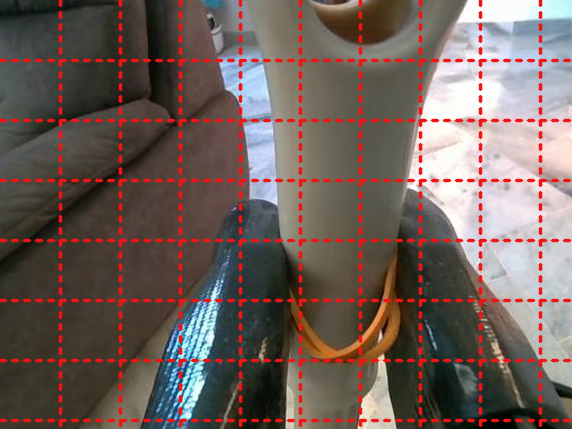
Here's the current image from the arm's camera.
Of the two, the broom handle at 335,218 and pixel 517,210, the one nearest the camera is the broom handle at 335,218.
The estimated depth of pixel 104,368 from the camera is 876mm.
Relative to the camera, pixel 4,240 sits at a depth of 659mm.
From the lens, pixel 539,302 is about 1002mm away.
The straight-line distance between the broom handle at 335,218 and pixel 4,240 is 720mm.
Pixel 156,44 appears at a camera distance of 893mm.
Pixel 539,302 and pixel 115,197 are 919mm apart.
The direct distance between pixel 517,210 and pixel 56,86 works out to 1181mm.
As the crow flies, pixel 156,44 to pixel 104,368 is 635mm.
